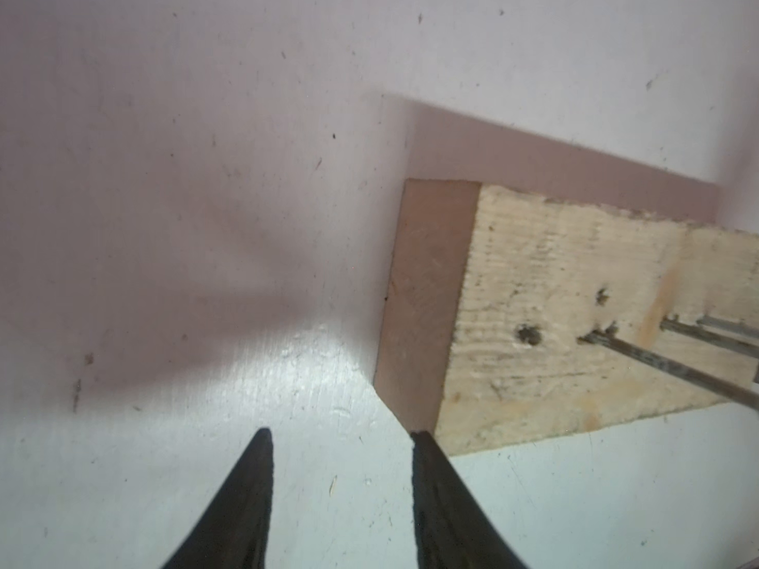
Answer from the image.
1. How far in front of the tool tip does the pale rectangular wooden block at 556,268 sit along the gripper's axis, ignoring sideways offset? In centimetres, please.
Close to 3 centimetres.
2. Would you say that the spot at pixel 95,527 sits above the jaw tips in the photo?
No.
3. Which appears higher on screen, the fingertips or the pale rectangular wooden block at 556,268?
In the frame, the pale rectangular wooden block at 556,268 appears higher than the fingertips.
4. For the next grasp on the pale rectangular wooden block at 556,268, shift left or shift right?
Pretty sure it's right.
